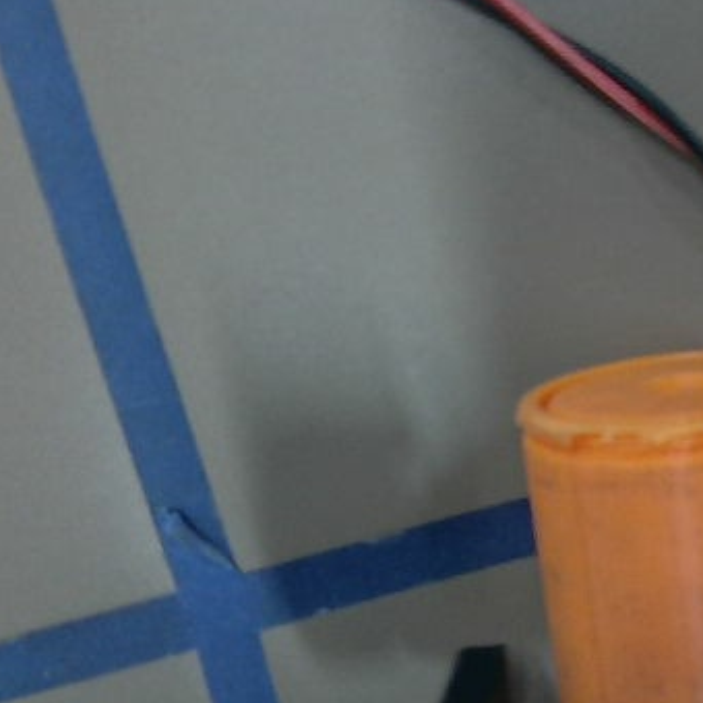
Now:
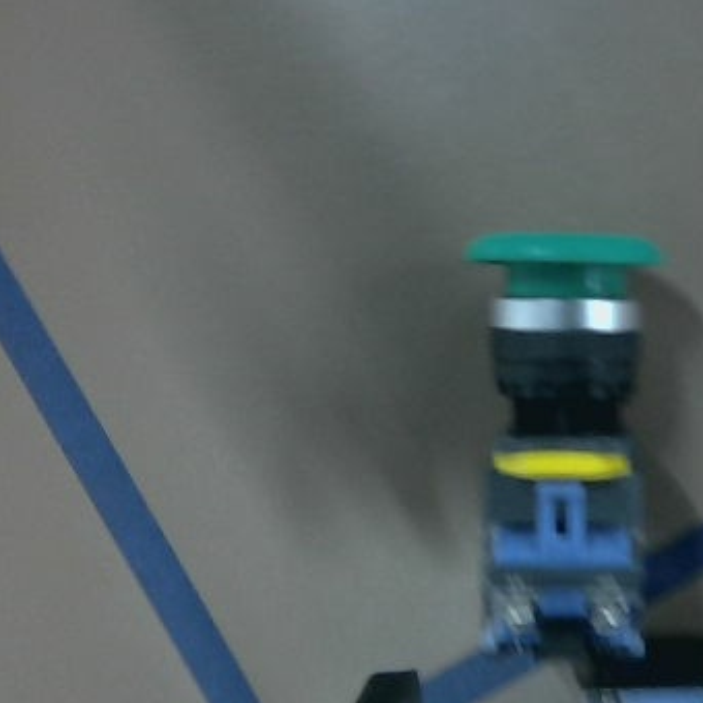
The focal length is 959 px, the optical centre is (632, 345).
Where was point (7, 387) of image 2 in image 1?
out of view
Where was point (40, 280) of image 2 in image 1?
out of view
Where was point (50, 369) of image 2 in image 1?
out of view
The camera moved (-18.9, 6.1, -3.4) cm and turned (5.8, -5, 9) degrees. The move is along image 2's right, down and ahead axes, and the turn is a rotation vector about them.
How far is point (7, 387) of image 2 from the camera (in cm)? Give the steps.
Match in image 1: out of view, so can't triangulate
Depth ≈ 20.4 cm
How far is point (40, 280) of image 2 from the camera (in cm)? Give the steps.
Match in image 1: out of view, so can't triangulate
Depth ≈ 20.5 cm
